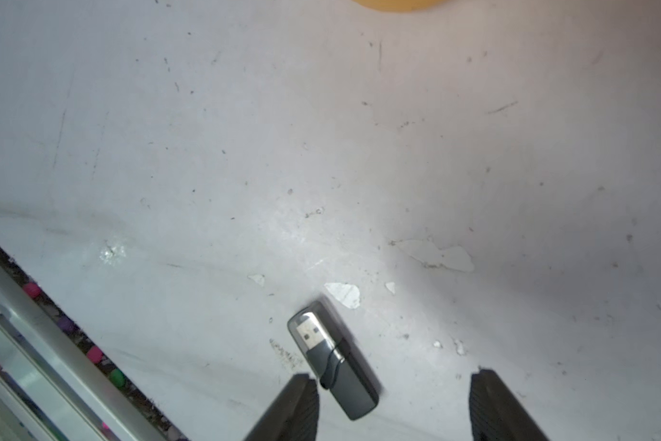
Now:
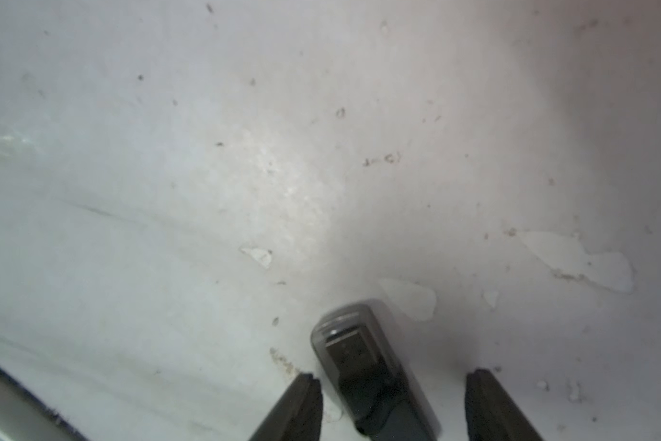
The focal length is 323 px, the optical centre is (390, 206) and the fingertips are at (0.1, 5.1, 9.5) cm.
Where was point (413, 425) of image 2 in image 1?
[356, 381]
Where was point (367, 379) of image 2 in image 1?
[321, 348]
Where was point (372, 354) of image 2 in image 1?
[322, 331]
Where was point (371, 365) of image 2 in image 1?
[323, 340]
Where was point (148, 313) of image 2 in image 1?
[201, 324]
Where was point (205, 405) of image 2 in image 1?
[236, 385]
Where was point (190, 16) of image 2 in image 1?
[215, 156]
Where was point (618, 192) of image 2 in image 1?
[446, 209]
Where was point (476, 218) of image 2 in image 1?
[371, 238]
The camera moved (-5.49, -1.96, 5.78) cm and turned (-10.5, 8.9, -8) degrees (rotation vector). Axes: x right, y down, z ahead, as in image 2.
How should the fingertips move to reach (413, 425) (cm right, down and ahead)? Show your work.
Match in image 1: (356, 381)
Lens distortion: small
Without the rotation = (356, 381) rotated by (10.5, -8.9, 8) degrees = (289, 306)
Shift in x = 289 - 413 = -124 px
Pixels from centre = 289 - 390 = -101 px
Depth = (focal length × move right - pixels from centre × move ahead) / shift = (323 × (-5.49) - (-101) × 5.78) / (-124) = (-1773.27 - (-583.78)) / (-124) = -1189.49 / (-124) = 9.6 cm
Right of the camera ≈ 0.7 cm
Down from the camera ≈ 6.1 cm
From the fingertips = (right, down, depth) - fingertips = (0.7, 6.1, 9.6) - (0.1, 5.1, 9.5) = (0.6, 1.0, 0.1) cm
Between the fingers? yes
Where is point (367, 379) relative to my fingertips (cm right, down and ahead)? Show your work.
Match in image 1: (321, 348)
Lens distortion: small
Without the rotation = (321, 348) rotated by (10.5, -8.9, 8) degrees = (257, 273)
Shift in x = 257 - 367 = -110 px
Pixels from centre = 257 - 390 = -133 px
Depth = (focal length × move right - pixels from centre × move ahead) / shift = (323 × (-5.49) - (-133) × 5.78) / (-110) = (-1773.27 - (-768.74)) / (-110) = -1004.53 / (-110) = 9.1 cm
Right of the camera ≈ -0.7 cm
Down from the camera ≈ 4.6 cm
From the fingertips = (right, down, depth) - fingertips = (-0.7, 4.6, 9.1) - (0.1, 5.1, 9.5) = (-0.8, -0.5, -0.4) cm
Between the fingers? yes
